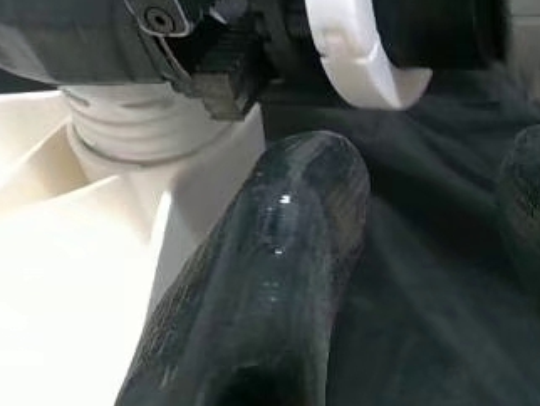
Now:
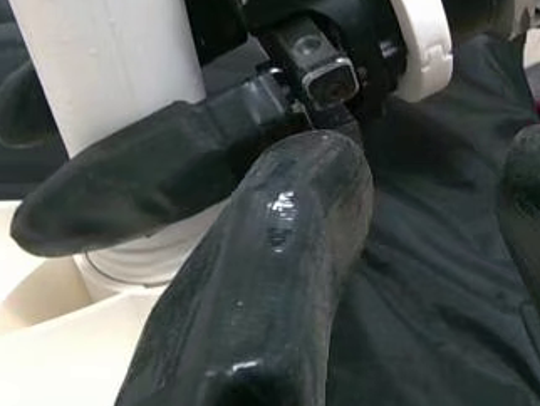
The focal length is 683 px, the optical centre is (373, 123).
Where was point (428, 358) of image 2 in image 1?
[453, 287]
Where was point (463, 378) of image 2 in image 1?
[491, 308]
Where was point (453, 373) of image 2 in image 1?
[480, 303]
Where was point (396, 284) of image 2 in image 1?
[419, 211]
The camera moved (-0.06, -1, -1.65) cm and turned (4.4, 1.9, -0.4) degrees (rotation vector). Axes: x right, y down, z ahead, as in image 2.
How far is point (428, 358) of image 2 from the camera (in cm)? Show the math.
Match in image 1: (453, 287)
Lens distortion: small
Corrected for the turn = (453, 287) rotated by (-4.4, -1.9, 0.4) degrees = (430, 343)
Disparity in y = 343 - 358 = -15 px
Pixels from centre = 343 - 123 = 220 px
Depth = (focal length × move down - pixels from centre × move ahead) / disparity = (683 × (-1) - 220 × (-1.65)) / (-15) = (-683 - (-363)) / (-15) = -320 / (-15) = 21.3 cm
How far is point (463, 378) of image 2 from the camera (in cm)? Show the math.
Match in image 1: (491, 308)
Lens distortion: small
Corrected for the turn = (491, 308) rotated by (-4.4, -1.9, 0.4) degrees = (469, 365)
Disparity in y = 365 - 378 = -13 px
Pixels from centre = 365 - 123 = 242 px
Depth = (focal length × move down - pixels from centre × move ahead) / disparity = (683 × (-1) - 242 × (-1.65)) / (-13) = (-683 - (-399.3)) / (-13) = -283.7 / (-13) = 21.8 cm
